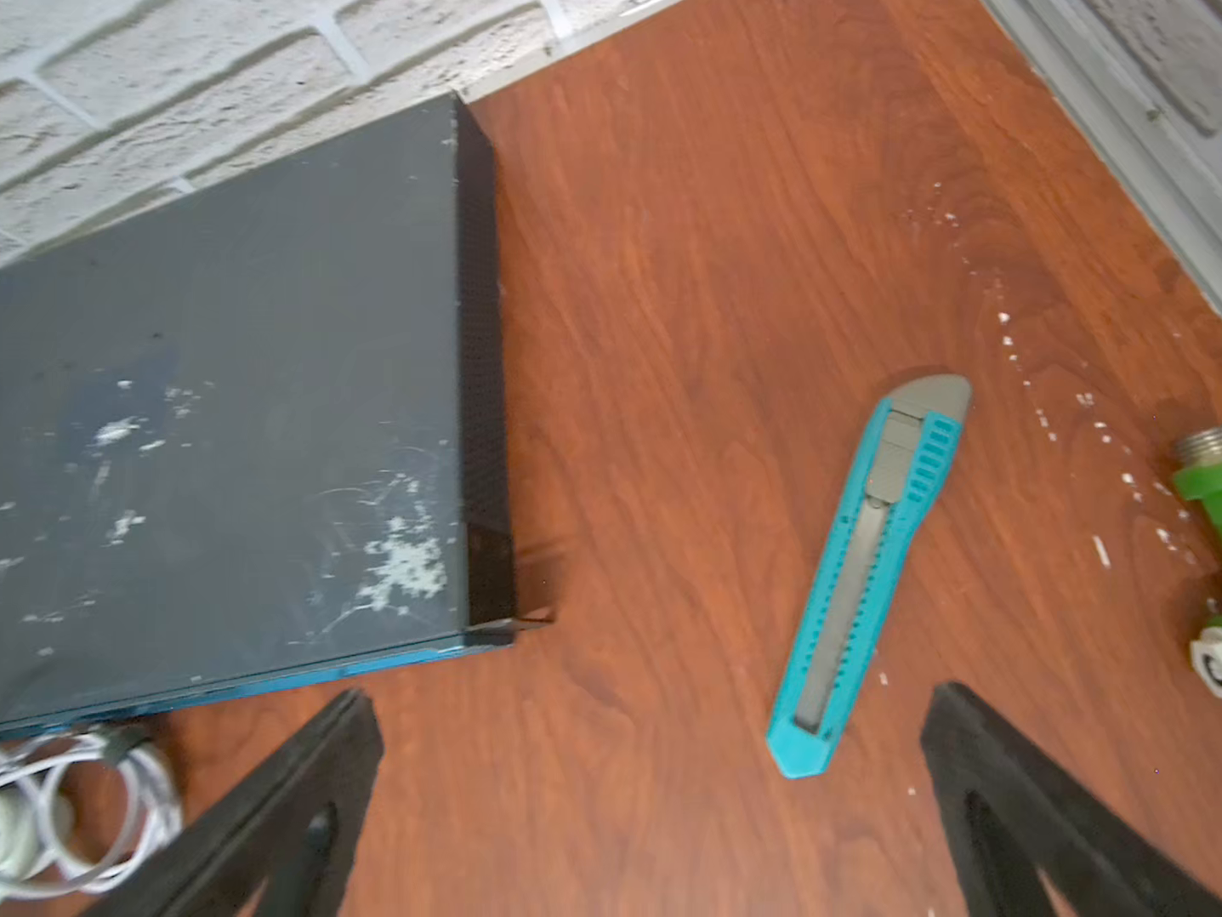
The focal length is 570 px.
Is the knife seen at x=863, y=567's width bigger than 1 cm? Yes.
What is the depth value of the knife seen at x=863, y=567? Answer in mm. Maybe 230 mm.
